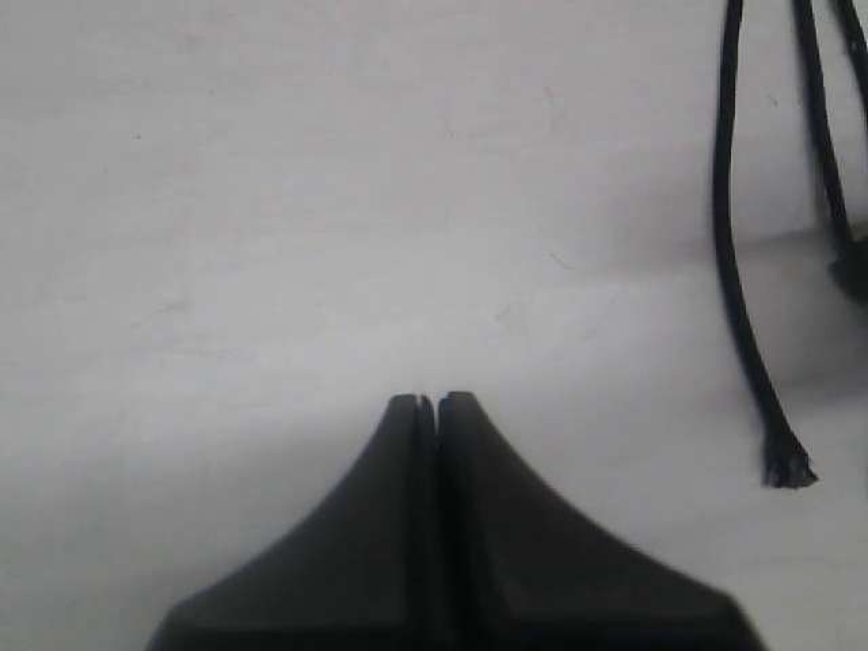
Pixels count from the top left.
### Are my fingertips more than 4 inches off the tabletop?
Yep.

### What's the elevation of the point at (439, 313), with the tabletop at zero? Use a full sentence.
The point at (439, 313) is 0.0 inches above the tabletop.

